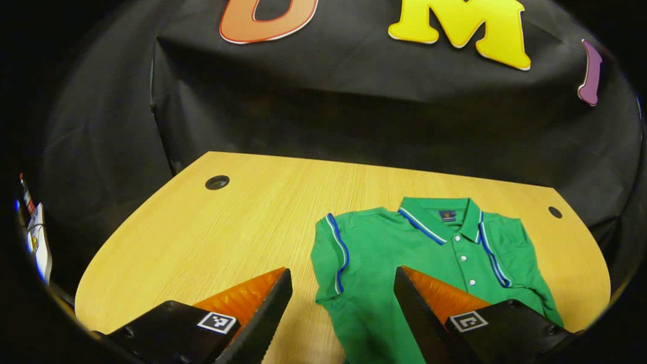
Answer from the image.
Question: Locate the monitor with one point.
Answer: no monitor in this image

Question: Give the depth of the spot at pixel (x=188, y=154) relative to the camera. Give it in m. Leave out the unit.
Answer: 0.571

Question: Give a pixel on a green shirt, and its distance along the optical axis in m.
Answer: (x=426, y=268), 0.201 m

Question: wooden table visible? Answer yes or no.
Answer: yes

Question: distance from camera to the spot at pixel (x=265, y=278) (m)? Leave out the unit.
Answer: 0.116

